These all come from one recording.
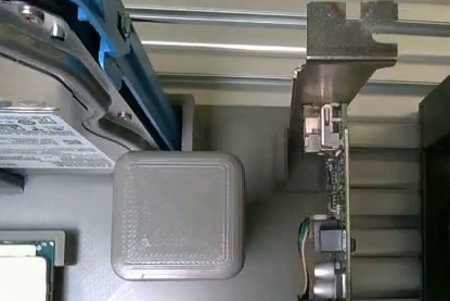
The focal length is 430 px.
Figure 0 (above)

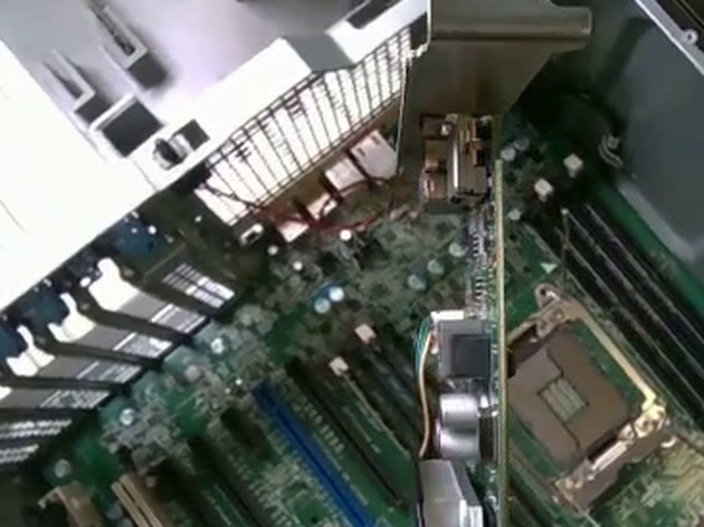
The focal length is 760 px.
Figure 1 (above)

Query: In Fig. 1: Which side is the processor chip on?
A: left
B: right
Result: B
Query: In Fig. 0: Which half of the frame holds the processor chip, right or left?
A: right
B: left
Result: B
